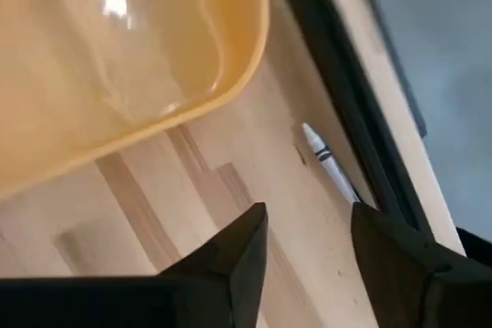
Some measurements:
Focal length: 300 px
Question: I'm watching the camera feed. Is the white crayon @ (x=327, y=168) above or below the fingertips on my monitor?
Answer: The white crayon @ (x=327, y=168) appears above the fingertips in the image.

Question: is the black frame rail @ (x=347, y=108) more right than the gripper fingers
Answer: yes

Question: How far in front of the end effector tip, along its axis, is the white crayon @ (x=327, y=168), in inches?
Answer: The white crayon @ (x=327, y=168): 3.0 in.

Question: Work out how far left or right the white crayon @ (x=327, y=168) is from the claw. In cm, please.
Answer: 1.5 cm right to line up with the white crayon @ (x=327, y=168).

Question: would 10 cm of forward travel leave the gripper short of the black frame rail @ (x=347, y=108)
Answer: no

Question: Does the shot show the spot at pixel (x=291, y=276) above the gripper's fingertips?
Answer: No.

